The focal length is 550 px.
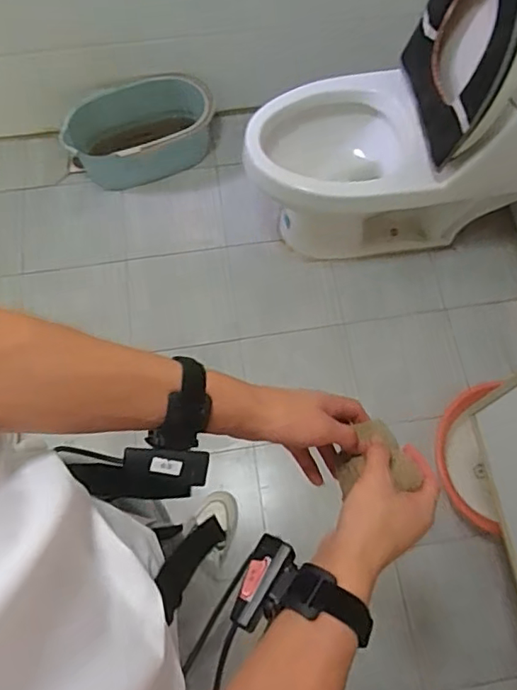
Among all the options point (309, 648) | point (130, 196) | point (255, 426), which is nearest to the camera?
point (309, 648)

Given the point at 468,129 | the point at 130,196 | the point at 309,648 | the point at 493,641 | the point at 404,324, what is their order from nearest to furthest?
the point at 309,648 → the point at 468,129 → the point at 493,641 → the point at 404,324 → the point at 130,196

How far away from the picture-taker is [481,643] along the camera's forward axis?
4.176 ft

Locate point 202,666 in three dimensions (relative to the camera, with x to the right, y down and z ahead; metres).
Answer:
(-0.052, 0.303, 0.541)

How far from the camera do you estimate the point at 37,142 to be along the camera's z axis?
5.986 feet

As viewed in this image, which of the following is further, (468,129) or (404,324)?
(404,324)

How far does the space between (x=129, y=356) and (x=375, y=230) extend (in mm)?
1279

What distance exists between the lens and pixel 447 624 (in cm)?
131.8

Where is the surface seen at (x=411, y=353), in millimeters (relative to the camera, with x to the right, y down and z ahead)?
(455, 22, 1611)

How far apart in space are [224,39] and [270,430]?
1.539 m

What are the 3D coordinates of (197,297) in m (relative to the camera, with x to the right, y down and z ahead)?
(-0.194, -0.158, 1.793)

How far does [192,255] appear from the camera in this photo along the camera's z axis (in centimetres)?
171.8

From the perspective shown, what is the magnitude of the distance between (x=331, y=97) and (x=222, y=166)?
47.0 centimetres

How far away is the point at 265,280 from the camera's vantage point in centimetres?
176.5

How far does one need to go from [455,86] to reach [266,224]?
700 mm

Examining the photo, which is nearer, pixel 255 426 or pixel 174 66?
pixel 255 426

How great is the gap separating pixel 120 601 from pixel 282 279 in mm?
1430

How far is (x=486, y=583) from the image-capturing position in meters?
1.310

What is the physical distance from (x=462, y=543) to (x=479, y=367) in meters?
0.516

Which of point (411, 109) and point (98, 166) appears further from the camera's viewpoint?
point (98, 166)

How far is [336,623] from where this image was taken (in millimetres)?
393

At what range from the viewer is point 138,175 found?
5.682 ft

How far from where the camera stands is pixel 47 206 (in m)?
1.760
